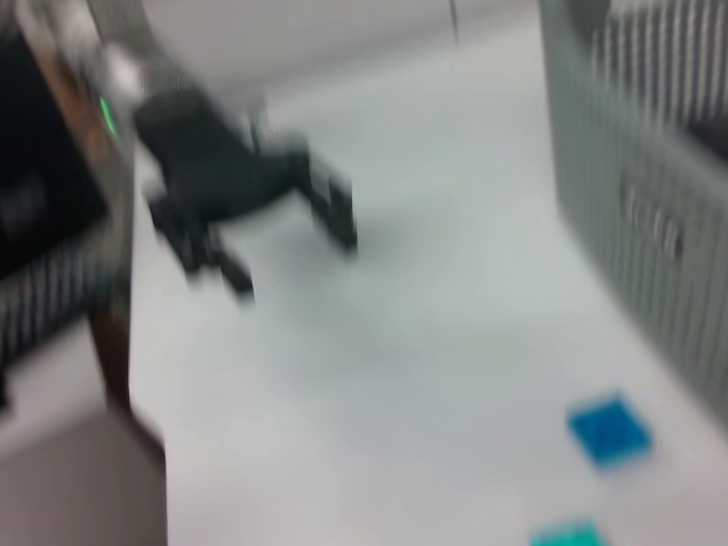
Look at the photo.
Measured from the camera, the spot at column 180, row 13 is 72 cm away.
The photo places the spot at column 295, row 255 at a depth of 55 cm.
Between the spot at column 290, row 175 and the spot at column 412, row 341, the one lying at greater depth is the spot at column 412, row 341.
Checking the spot at column 675, row 54 against the spot at column 658, row 419, the one with less depth is the spot at column 658, row 419.
As the crow flies, the spot at column 180, row 13 to the spot at column 179, row 431 is 46 cm.
